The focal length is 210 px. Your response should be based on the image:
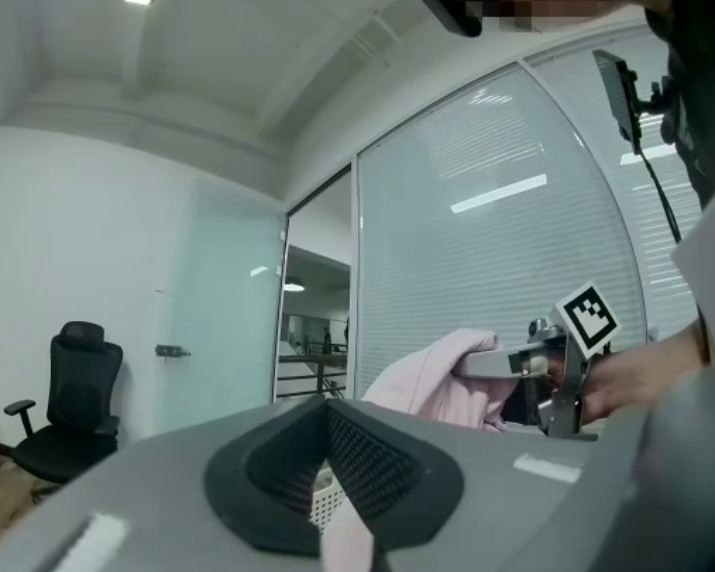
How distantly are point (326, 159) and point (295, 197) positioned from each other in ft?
1.535

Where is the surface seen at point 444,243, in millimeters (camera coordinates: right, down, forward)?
(362, -177, 862)

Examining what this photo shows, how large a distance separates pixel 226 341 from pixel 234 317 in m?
0.201

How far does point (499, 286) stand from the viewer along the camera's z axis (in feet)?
2.272

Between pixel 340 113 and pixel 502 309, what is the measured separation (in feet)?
6.738

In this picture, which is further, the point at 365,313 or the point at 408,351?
the point at 365,313

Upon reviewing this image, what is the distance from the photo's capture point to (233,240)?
5.142ft

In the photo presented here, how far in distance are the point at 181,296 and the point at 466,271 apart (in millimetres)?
1724

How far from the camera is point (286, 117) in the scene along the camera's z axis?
205.8 centimetres

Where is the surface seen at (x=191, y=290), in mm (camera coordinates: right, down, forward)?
(-1206, 27, 1274)

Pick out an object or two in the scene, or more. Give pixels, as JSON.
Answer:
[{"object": "pink strip", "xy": [346, 560]}]

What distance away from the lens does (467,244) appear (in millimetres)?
799

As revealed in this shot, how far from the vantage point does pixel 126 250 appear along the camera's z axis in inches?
37.85

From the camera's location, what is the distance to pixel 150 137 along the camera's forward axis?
3.714ft

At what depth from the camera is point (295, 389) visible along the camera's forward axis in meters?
2.087

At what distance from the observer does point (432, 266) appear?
2.890ft

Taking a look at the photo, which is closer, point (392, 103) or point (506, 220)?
point (506, 220)

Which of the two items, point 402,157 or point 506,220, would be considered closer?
point 506,220
